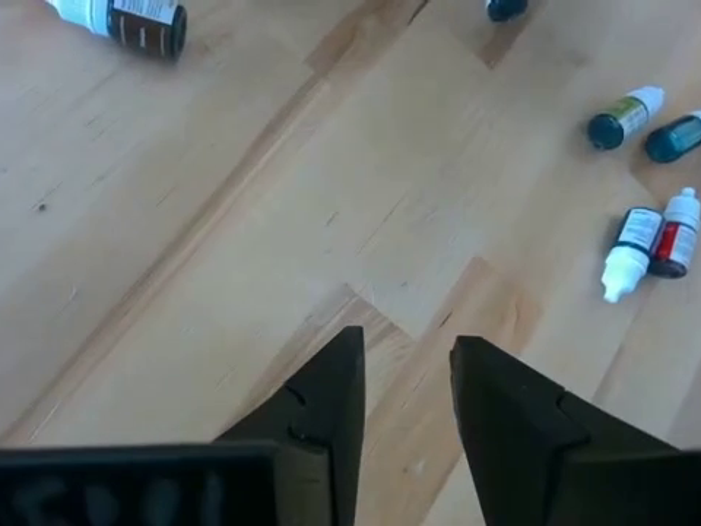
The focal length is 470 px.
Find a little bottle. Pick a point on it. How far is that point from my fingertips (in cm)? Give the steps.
Where the fingertips would meet: pixel (414, 350), depth ≈ 11.0 cm
Little bottle: pixel (627, 260), depth ≈ 21.8 cm
Ahead = object depth - fingertip depth = 21.8 - 11.0 = 10.8 cm
Right of the fingertips ≈ 10.9 cm
Down from the fingertips ≈ -2.2 cm
Total distance = √(ahead² + right² + down²) = √(10.8² + 10.9² + (-2.2)²) = 15.5 cm
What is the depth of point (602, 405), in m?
0.220
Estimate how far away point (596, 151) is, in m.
0.239
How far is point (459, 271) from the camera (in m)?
0.208
